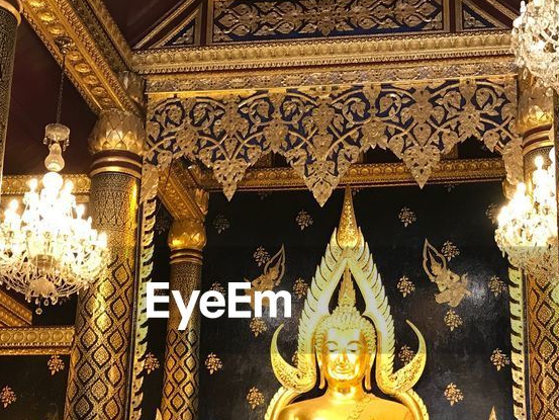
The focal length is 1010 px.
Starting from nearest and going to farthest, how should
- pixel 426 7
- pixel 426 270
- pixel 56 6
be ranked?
pixel 56 6
pixel 426 7
pixel 426 270

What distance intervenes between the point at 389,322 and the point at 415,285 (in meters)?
0.50

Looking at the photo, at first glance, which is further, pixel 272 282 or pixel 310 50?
pixel 272 282

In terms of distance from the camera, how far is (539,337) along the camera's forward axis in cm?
795

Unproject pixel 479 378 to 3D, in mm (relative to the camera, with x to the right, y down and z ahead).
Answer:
(1939, 1623, 9605)

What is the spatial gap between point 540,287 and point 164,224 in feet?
14.7

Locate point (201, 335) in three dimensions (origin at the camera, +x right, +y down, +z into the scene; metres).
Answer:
(-0.80, 1.29, 10.29)

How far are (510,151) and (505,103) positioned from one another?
37cm

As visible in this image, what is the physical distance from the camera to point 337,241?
10352 millimetres

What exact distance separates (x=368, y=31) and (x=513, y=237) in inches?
84.4

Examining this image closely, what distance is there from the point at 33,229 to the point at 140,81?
1.98 meters

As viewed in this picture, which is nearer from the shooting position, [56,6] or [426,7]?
[56,6]

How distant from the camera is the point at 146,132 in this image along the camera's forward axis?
8410mm

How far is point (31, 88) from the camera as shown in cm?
871

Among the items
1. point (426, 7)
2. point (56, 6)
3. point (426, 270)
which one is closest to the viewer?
point (56, 6)

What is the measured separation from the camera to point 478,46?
798cm

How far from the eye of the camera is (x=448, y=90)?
26.1 ft

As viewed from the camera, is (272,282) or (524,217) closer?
(524,217)

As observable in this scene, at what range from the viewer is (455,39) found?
801 centimetres

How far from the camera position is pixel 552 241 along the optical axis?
6.93 m

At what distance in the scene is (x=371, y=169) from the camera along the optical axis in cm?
1041

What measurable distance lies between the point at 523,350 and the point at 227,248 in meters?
3.65

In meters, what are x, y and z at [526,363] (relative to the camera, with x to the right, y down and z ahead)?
(2.01, 1.25, 8.06)
